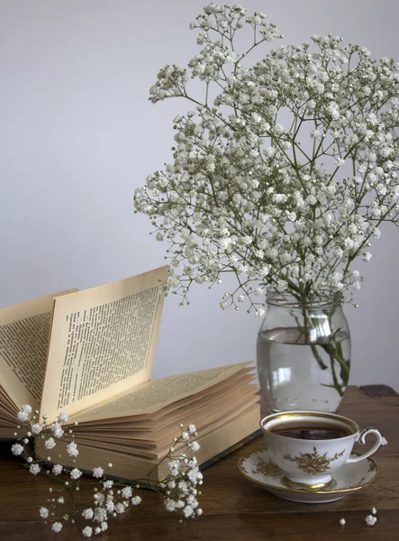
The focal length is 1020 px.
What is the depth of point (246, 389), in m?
1.074
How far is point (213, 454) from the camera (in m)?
1.000
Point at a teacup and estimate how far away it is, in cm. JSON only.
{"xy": [312, 445], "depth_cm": 87.8}
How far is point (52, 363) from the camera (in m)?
0.949
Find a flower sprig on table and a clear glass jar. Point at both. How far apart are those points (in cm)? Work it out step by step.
Flower sprig on table: pixel (101, 483), depth ~ 94.6 cm
Clear glass jar: pixel (303, 353), depth ~ 104.5 cm
Difference in the image plane ~ 22.8 cm
Depth difference = 104.5 - 94.6 = 9.9 cm
Distance = sqrt(difference in the image plane**2 + depth difference**2) = sqrt(22.8**2 + 9.9**2) = 24.9 cm
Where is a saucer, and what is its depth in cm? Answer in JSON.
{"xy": [276, 487], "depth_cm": 88.8}
